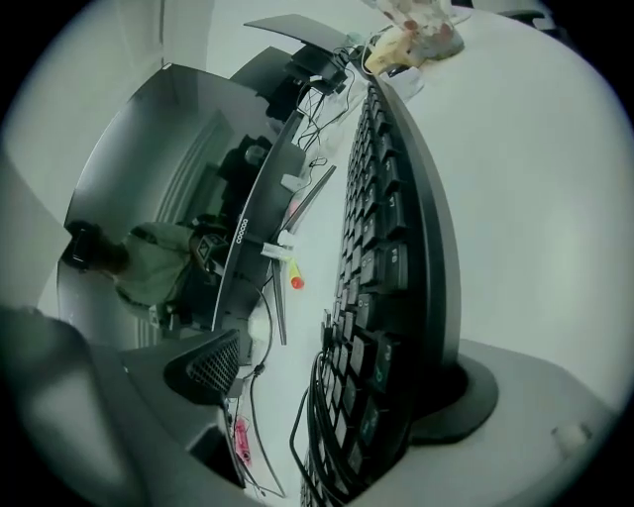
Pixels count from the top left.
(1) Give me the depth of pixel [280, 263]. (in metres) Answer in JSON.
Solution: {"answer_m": 0.33}
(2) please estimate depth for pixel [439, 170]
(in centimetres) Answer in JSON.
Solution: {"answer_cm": 10}
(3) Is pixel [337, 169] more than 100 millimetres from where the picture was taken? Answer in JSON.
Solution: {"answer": true}
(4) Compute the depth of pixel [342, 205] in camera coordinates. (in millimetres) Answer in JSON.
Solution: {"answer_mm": 209}
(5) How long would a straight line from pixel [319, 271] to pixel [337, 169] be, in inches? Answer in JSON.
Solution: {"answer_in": 7}
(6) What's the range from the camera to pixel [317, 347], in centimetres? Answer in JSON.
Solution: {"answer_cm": 17}
